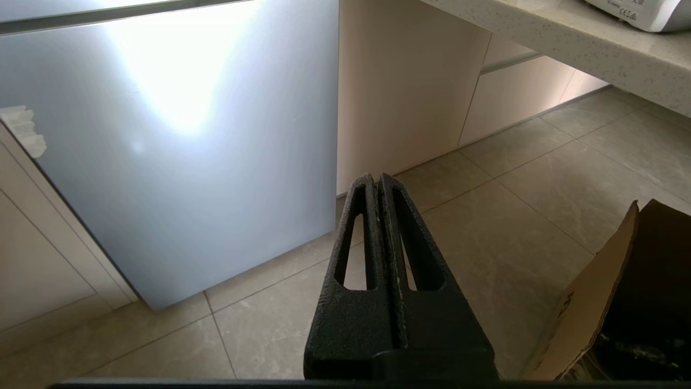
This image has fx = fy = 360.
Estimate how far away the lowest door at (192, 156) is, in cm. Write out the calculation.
Real span ≈ 62.2 cm
Opposite edges: (42, 169), (336, 144)
Apparent span = √((336 - 42)² + (169 - 144)²) = 295 px
Distance = focal length · real span / apparent span = 360 · 62.2 / 295 = 75.9 cm
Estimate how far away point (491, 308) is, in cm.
106.2
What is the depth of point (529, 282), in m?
1.132
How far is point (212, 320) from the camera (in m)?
1.017
